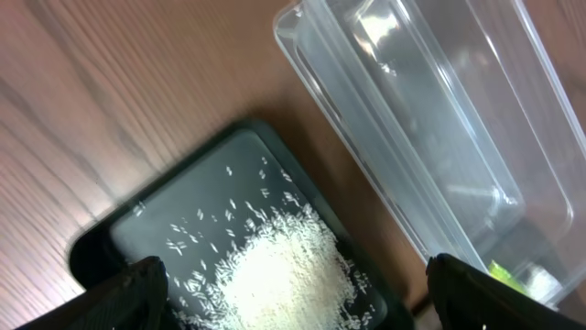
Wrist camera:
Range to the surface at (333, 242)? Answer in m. 0.302
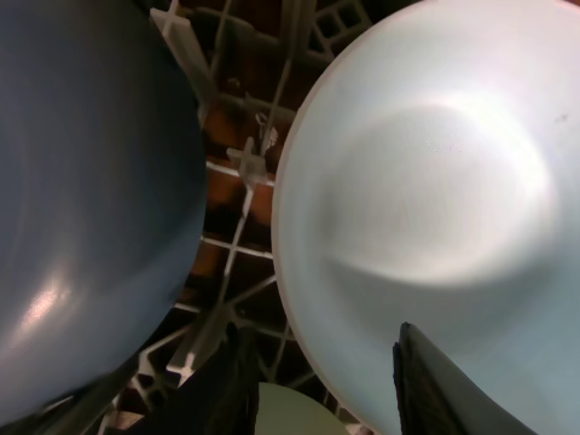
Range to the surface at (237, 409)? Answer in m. 0.077
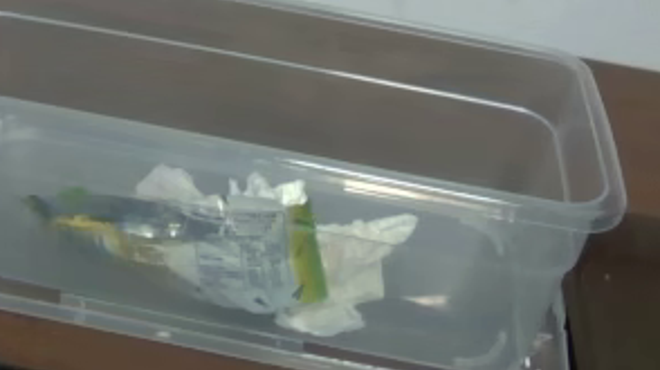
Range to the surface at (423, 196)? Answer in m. 0.251
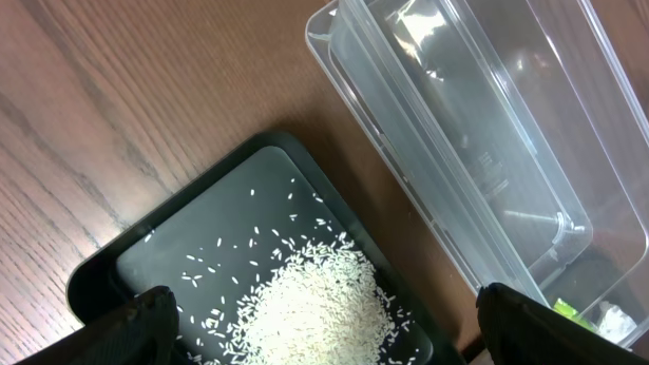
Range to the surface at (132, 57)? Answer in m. 0.255
